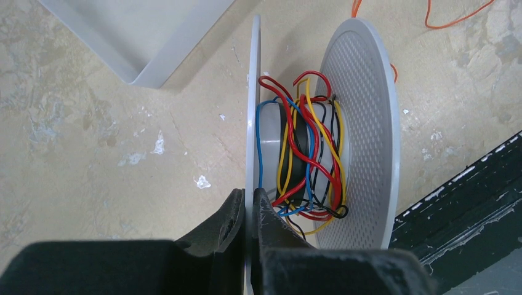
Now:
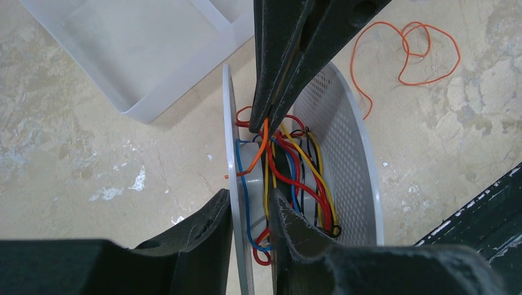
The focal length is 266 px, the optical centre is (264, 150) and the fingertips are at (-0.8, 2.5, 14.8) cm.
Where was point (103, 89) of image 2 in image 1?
[106, 59]
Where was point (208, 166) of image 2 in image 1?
[222, 126]
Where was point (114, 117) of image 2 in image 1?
[125, 84]
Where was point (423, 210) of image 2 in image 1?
[445, 157]
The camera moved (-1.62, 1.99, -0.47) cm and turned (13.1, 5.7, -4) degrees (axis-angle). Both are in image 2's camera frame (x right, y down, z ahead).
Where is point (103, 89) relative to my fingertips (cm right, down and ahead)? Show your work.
Same point in image 1: (106, 59)
Lens distortion: small
Without the rotation = (106, 59) rotated by (-13.1, -5.7, 4) degrees = (83, 108)
Shift in x = 83 - 103 = -20 px
Pixels from centre = 83 - 264 = -181 px
Depth = (focal length * move right - pixels from centre * move ahead) / shift = (266 * (-1.62) - (-181) * (-0.47)) / (-20) = (-430.92 - 85.07) / (-20) = -515.99 / (-20) = 25.8 cm
Right of the camera ~ -15.9 cm
Down from the camera ~ -6.0 cm
From the fingertips = (right, down, depth) - fingertips = (-15.9, -6.0, 25.8) - (-0.8, 2.5, 14.8) = (-15.1, -8.5, 11.0) cm
Between the fingers? no
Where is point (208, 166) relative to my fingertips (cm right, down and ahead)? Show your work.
Same point in image 1: (222, 126)
Lens distortion: small
Without the rotation = (222, 126) rotated by (-13.1, -5.7, 4) degrees = (194, 183)
Shift in y = 183 - 166 = 17 px
Pixels from centre = 183 - 150 = 33 px
Depth = (focal length * move down - pixels from centre * move ahead) / shift = (266 * 1.99 - 33 * (-0.47)) / 17 = (529.34 - (-15.51)) / 17 = 544.85 / 17 = 32.1 cm
Right of the camera = (x - centre x) * depth / focal length = (208 - 264) * 32.1 / 266 = -6.8 cm
Down from the camera = (y - centre y) * depth / focal length = (166 - 150) * 32.1 / 266 = 1.9 cm
From the fingertips = (right, down, depth) - fingertips = (-6.8, 1.9, 32.1) - (-0.8, 2.5, 14.8) = (-6.0, -0.6, 17.3) cm
Between the fingers? no
